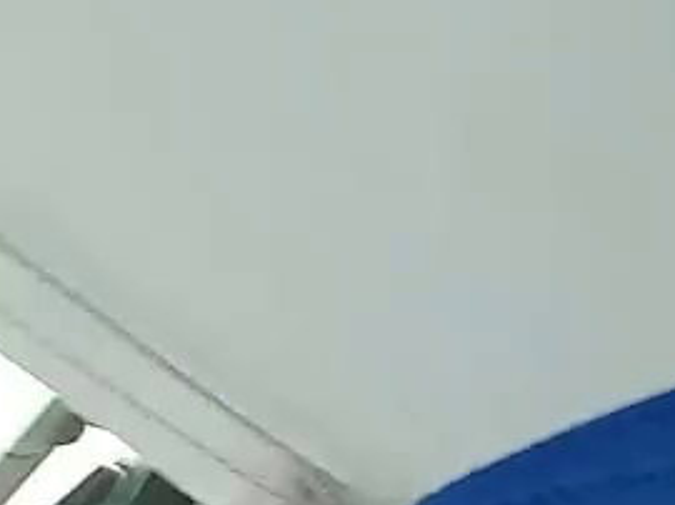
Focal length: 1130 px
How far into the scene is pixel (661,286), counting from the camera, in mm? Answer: 443 millimeters
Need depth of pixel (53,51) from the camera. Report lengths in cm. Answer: 50.1 centimeters
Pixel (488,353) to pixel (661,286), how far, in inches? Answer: 3.5 inches
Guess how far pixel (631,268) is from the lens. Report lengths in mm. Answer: 444 millimeters
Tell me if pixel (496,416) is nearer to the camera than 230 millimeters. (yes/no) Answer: No
